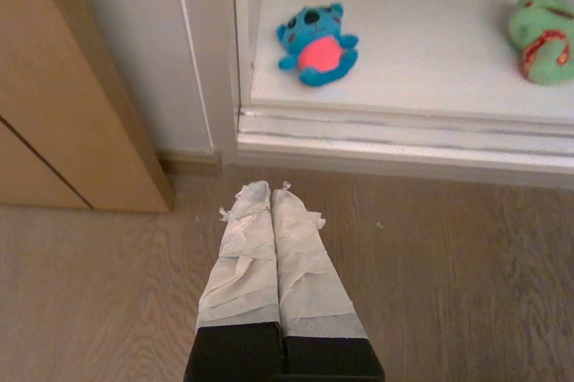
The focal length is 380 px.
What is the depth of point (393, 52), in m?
0.774
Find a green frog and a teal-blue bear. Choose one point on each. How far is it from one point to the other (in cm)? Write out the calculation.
Green frog: at (547, 41), depth ~ 67.8 cm
Teal-blue bear: at (318, 46), depth ~ 70.2 cm
Gap in the image plane ~ 40.5 cm
Depth gap = 70.2 - 67.8 = 2.4 cm
Distance = sqrt(gap in the image plane**2 + depth gap**2) = sqrt(40.5**2 + 2.4**2) = 40.6 cm
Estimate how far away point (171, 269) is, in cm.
71.0
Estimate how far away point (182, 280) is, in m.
0.701
